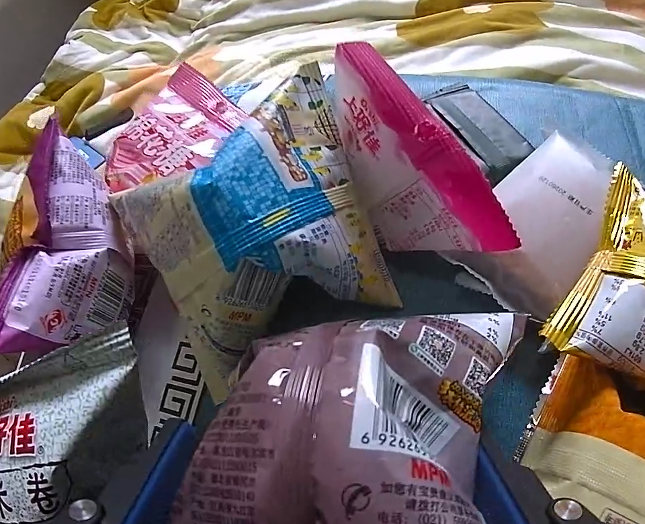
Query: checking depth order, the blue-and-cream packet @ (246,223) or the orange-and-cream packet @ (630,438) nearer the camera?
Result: orange-and-cream packet
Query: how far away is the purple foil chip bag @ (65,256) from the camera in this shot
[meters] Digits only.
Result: 0.161
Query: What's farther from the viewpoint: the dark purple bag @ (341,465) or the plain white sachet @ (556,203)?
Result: plain white sachet
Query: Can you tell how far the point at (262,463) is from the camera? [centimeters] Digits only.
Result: 8.2
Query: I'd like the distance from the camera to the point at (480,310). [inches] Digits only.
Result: 6.6
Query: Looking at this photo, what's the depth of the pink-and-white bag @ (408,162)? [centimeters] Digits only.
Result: 14.6
